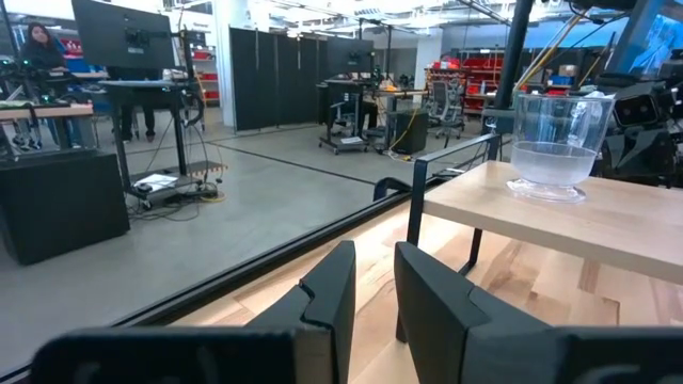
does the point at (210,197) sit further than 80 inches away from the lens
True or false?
true
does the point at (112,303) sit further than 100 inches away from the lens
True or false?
false
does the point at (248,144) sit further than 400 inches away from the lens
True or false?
false
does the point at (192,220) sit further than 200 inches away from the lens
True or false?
false
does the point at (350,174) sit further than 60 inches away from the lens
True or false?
true
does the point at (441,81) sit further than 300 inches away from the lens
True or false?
false
